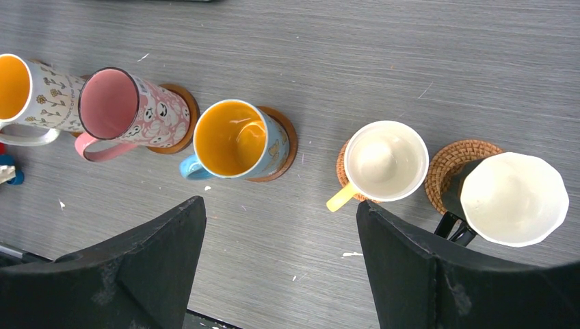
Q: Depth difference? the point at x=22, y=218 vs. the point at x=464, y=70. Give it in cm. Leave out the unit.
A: 15.4
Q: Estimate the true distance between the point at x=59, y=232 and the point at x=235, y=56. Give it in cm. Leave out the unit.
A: 43.1
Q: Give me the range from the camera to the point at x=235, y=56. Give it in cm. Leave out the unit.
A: 44.5
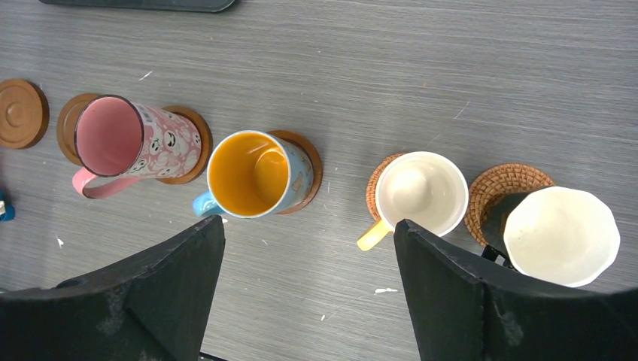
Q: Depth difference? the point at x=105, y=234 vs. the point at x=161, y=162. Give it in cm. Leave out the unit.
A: 11.5
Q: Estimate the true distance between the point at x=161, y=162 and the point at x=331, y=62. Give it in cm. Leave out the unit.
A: 24.1
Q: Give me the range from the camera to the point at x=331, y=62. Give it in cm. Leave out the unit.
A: 41.5
